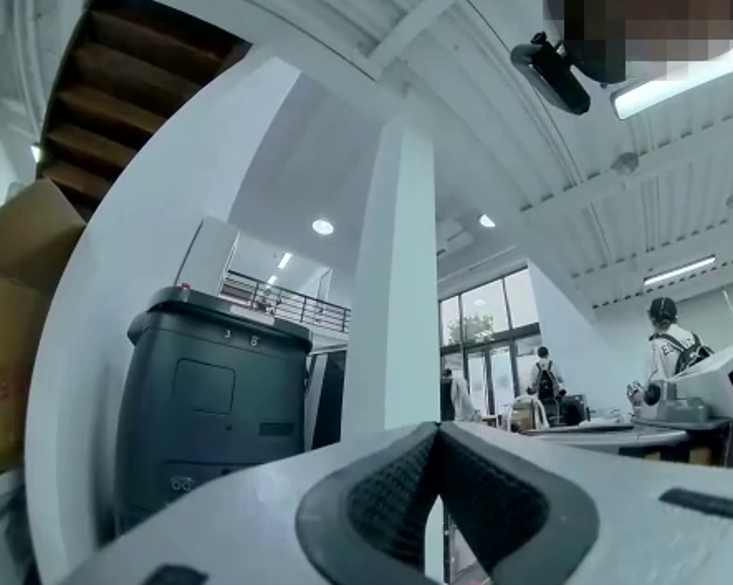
how far away is the spot at pixel [594, 265] from the camera in this shot
Measure in feet. Roughly 8.5 ft
Depth reading at the spot at pixel [328, 131], in feet? Roughly 8.5 ft
does the spot at pixel [599, 124] sit closer to the lens than the spot at pixel [641, 256] does Yes
how far the spot at pixel [459, 238] from the spot at pixel [328, 131]
Measure in feet. Roughly 10.8 ft
Estimate depth: the spot at pixel [459, 238]. Measure in feet. Roughly 15.7 ft
camera to the spot at pixel [603, 256] distance pls
Measure in feet. Roughly 7.9 ft
What's the distance from my viewpoint to the spot at pixel [563, 304], in feet? Roughly 14.3 ft
